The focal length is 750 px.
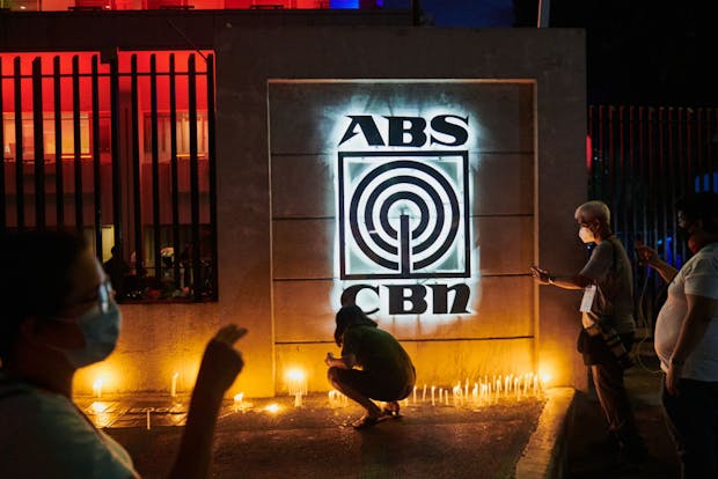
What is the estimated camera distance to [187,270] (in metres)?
8.42

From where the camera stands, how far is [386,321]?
8.28 meters

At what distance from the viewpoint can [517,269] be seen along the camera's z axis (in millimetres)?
8406

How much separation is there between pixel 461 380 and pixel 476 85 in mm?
3249

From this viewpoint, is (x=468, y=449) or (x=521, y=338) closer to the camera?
(x=468, y=449)

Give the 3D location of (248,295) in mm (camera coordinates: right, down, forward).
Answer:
(-1167, 593, 7965)

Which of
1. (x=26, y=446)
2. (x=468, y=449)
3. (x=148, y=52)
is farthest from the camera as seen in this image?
(x=148, y=52)

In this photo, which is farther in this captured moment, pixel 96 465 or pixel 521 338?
pixel 521 338

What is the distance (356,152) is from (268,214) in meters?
1.16

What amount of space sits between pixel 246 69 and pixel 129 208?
380 inches

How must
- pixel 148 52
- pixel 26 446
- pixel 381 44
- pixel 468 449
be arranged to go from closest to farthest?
pixel 26 446
pixel 468 449
pixel 381 44
pixel 148 52

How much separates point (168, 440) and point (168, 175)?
11.4 meters

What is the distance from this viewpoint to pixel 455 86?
27.1ft

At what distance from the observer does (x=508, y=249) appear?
27.5 feet

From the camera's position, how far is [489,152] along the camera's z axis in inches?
327

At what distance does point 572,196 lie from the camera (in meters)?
8.20

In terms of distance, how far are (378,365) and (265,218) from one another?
219 centimetres

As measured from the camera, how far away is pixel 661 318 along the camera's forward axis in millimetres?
4898

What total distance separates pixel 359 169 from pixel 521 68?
207 centimetres

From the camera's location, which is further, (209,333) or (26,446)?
(209,333)

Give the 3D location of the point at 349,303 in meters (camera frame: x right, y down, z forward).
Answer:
(-0.10, 0.68, 7.93)

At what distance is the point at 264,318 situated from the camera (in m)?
7.98

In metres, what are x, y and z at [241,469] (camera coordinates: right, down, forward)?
(-0.89, 1.74, 5.71)
